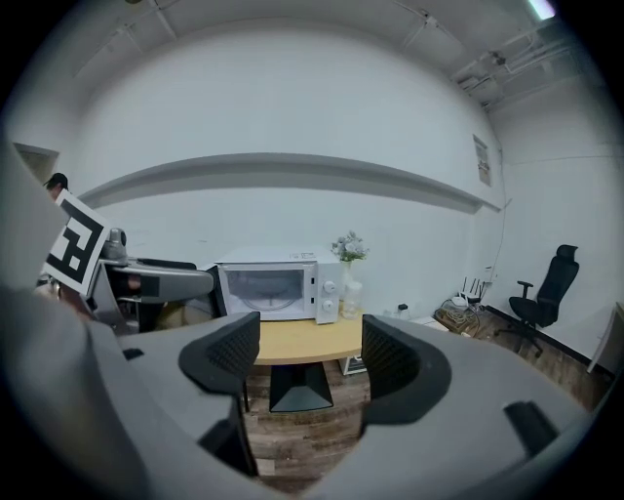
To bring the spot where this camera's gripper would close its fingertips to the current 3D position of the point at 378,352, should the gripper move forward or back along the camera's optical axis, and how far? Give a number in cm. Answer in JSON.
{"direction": "back", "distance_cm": 4.1}

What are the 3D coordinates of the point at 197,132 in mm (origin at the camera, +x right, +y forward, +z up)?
(-668, 595, 662)

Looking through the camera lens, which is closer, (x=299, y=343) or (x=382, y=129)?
(x=299, y=343)

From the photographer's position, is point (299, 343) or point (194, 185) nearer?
point (299, 343)

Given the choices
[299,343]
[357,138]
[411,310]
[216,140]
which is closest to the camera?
[299,343]

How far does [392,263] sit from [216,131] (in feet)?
4.82

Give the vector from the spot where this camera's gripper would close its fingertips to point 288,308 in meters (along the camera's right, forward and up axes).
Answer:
(-0.090, 0.455, -0.195)

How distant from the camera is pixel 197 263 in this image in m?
0.86

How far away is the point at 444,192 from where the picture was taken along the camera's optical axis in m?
1.04

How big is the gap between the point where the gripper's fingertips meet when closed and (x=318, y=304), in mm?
421

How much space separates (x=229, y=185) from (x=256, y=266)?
0.66m

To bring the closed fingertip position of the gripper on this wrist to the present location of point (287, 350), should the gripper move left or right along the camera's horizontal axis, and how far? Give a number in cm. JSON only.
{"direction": "left", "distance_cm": 7.2}

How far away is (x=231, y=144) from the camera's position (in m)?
0.64

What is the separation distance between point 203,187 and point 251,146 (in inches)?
16.93

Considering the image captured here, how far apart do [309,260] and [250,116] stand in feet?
2.81

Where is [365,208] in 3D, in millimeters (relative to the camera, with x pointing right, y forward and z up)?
(362, 963, 259)

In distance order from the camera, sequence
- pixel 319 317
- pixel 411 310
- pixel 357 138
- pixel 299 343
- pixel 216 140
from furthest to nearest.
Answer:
1. pixel 411 310
2. pixel 357 138
3. pixel 216 140
4. pixel 319 317
5. pixel 299 343

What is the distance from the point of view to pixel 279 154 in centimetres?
71.5

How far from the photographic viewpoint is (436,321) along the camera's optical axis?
106.1cm

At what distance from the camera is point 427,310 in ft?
4.05

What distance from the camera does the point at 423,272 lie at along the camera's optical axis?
113.8 centimetres

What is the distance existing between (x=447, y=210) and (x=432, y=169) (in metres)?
0.50

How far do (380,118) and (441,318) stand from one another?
1883mm

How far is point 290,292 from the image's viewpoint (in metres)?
0.67

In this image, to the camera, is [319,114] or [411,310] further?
[411,310]

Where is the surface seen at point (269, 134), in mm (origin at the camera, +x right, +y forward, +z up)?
(-231, 667, 604)

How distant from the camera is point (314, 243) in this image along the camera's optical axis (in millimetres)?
952
